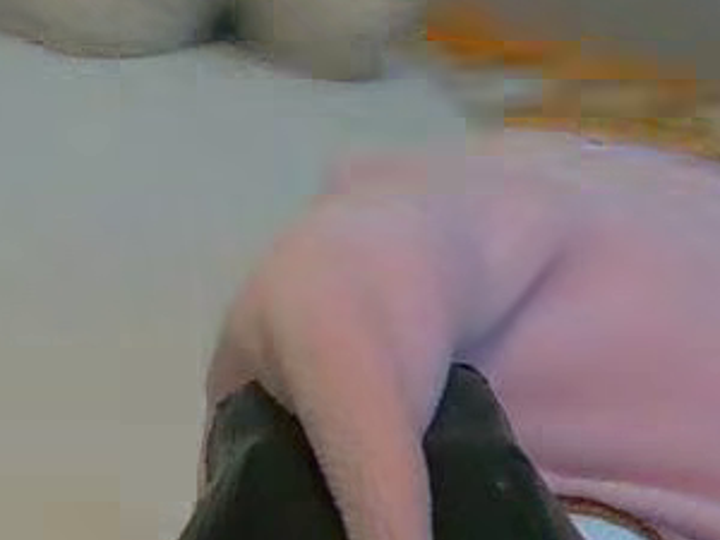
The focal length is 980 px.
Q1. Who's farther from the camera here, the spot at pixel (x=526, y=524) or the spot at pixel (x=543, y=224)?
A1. Farther: the spot at pixel (x=543, y=224)

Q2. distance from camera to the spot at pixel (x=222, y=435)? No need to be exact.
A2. Around 0.08 m.

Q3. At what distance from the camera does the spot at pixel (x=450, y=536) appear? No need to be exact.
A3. 0.07 m.

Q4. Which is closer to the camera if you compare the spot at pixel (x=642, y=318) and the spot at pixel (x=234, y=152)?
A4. The spot at pixel (x=642, y=318), I think.

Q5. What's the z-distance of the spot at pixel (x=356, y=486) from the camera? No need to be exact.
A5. 0.07 m, roughly.

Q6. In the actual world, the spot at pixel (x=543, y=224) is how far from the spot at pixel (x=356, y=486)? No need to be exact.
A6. 0.06 m

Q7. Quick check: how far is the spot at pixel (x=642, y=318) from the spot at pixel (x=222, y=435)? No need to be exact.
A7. Around 0.06 m, point to point.

